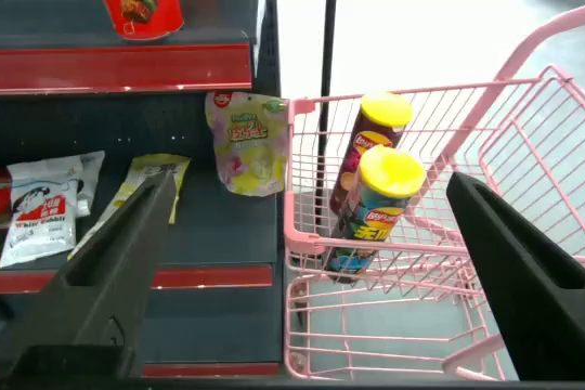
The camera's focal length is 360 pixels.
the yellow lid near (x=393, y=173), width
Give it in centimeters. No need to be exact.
roughly 7 cm
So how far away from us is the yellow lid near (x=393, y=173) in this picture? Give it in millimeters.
roughly 364 mm
